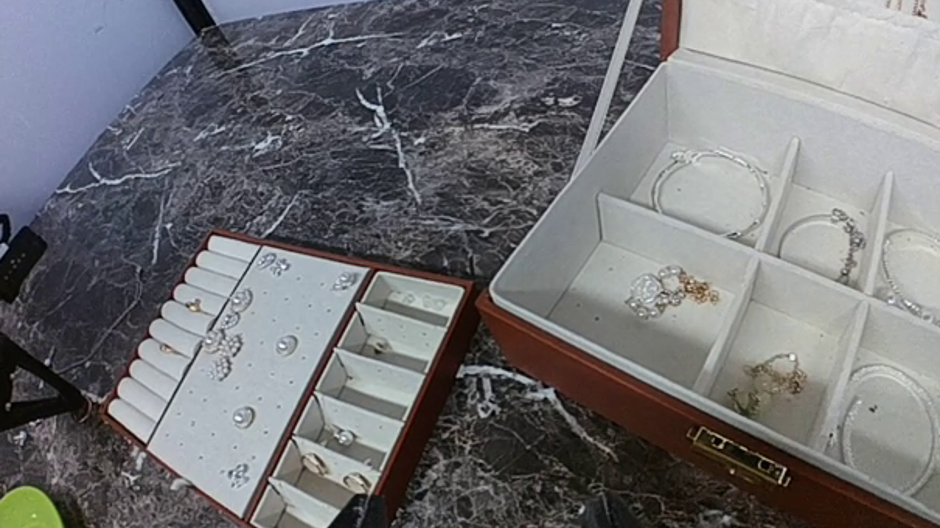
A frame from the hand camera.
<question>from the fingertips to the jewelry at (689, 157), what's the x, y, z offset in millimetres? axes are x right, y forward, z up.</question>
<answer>(119, 197, 104)</answer>
